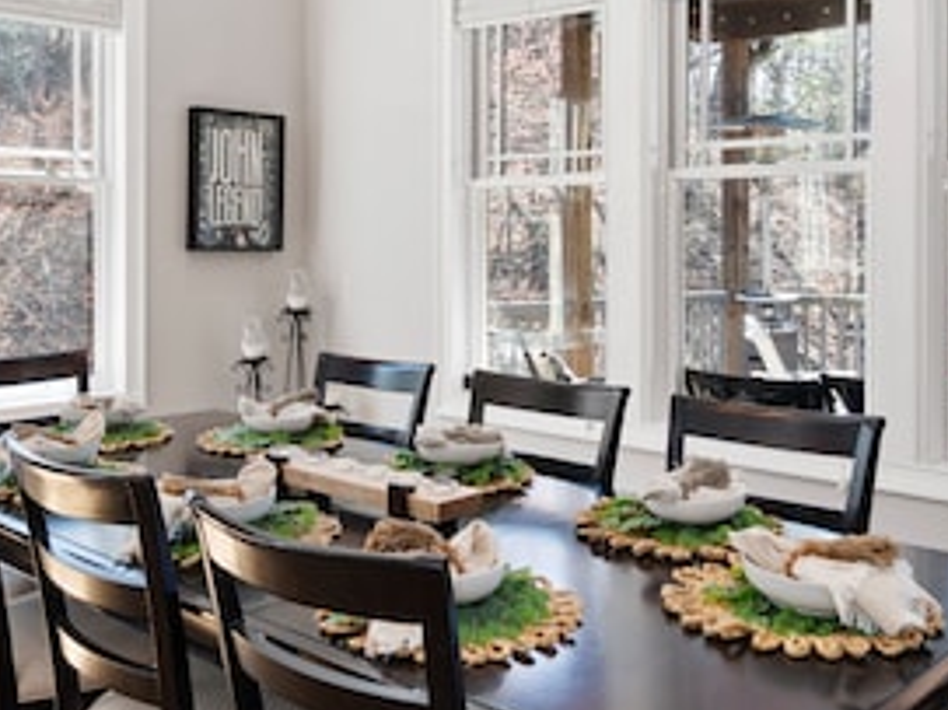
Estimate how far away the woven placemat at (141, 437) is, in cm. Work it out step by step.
Edge pixels: (102, 442), (174, 435)
Real span ≈ 18.7 cm
Span in pixels = √((174 − 102)² + (442 − 435)²) = 72 px
Focal length ≈ 1130 px
Distance from the camera = focal length × real span ÷ span in pixels = 1130 × 18.7 ÷ 72 = 293.5 cm
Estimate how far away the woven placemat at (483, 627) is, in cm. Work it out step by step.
Edge pixels: (336, 645), (573, 593)
Real span ≈ 34.7 cm
Span in pixels = √((573 − 336)² + (645 − 593)²) = 243 px
Distance from the camera = focal length × real span ÷ span in pixels = 1130 × 34.7 ÷ 243 = 161.4 cm
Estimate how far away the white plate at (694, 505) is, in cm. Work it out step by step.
Edge pixels: (641, 505), (745, 505)
Real span ≈ 19.2 cm
Span in pixels = 745 − 641 = 104 px
Distance from the camera = focal length × real span ÷ span in pixels = 1130 × 19.2 ÷ 104 = 208.6 cm
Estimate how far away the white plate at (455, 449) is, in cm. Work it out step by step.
Edge pixels: (414, 449), (507, 443)
Real span ≈ 21.2 cm
Span in pixels = √((507 − 414)² + (449 − 443)²) = 93 px
Distance from the camera = focal length × real span ÷ span in pixels = 1130 × 21.2 ÷ 93 = 257.6 cm
